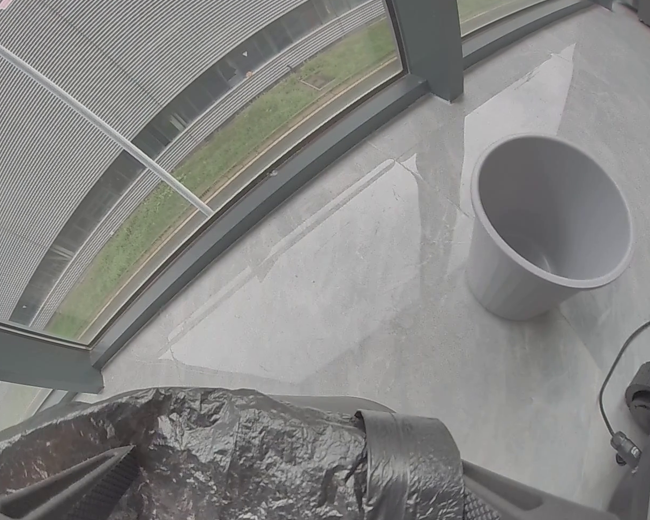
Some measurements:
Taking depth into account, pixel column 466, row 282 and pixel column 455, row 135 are 39.2 centimetres apart.
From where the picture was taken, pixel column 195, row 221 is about 74.9 centimetres away.
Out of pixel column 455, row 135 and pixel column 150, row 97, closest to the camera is pixel column 150, row 97.
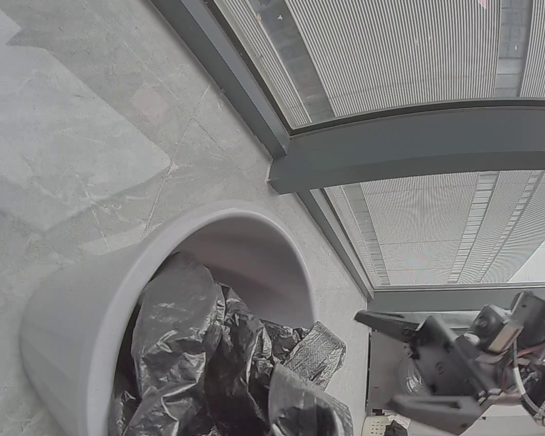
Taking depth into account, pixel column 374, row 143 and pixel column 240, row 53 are 35.5 centimetres apart.
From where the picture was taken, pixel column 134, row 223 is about 35.2 centimetres away.
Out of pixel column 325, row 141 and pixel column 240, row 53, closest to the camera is pixel column 240, row 53.
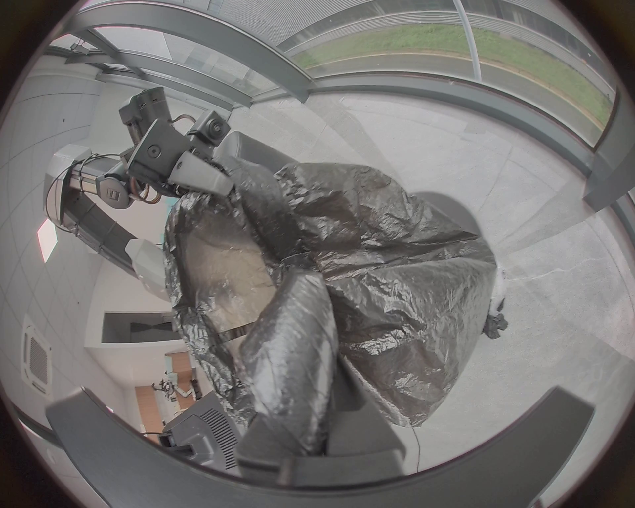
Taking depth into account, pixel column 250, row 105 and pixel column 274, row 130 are 119.2 centimetres apart.
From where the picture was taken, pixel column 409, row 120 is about 47.6 centimetres away.
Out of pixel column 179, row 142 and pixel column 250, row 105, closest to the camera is pixel column 179, row 142.
